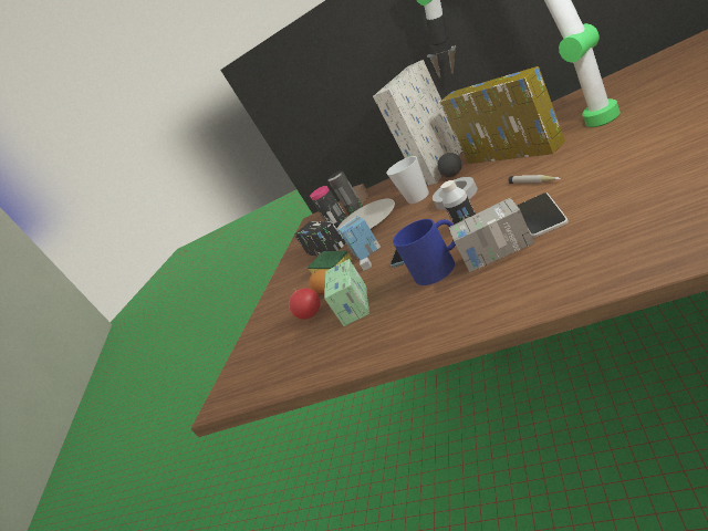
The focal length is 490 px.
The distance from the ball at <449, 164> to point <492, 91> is 0.7 feet.
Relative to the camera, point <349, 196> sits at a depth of 4.9 feet.
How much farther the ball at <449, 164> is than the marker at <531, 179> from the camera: 0.8 feet.
